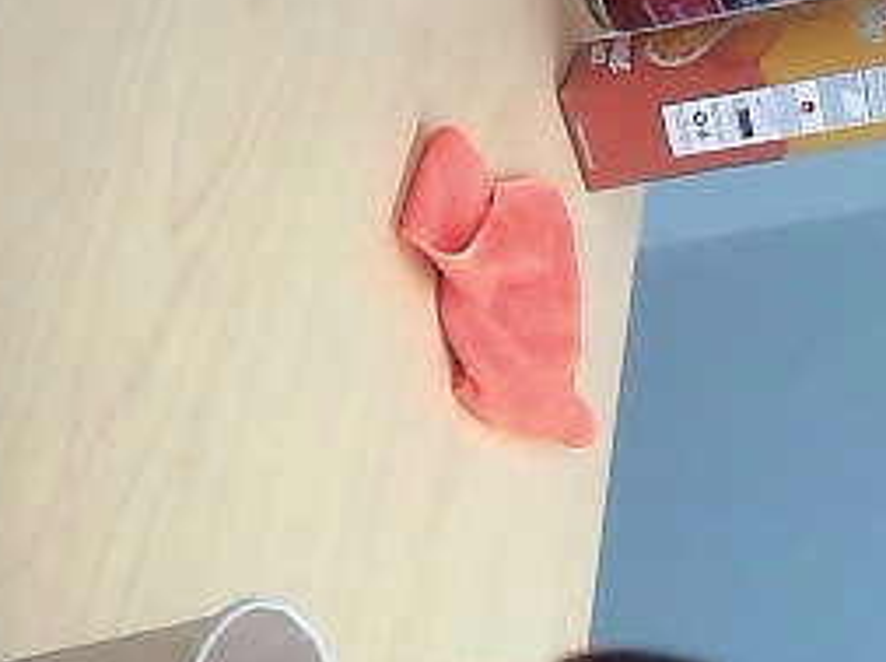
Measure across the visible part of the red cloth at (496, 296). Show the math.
Real size ~ 12.9 cm
Edge pixels: (474, 147), (517, 428)
Size in pixels = sqrt((517 - 474)**2 + (428 - 147)**2) = 284 px
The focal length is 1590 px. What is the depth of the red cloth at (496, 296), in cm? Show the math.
Distance = focal length * real size / size in pixels = 1590 * 12.9 / 284 = 72.2 cm
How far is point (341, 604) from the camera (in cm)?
59.0
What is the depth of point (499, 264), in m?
0.713
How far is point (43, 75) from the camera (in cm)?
45.5
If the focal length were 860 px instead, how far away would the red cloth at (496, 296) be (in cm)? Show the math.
Distance = focal length * real size / size in pixels = 860 * 12.9 / 284 = 39.1 cm
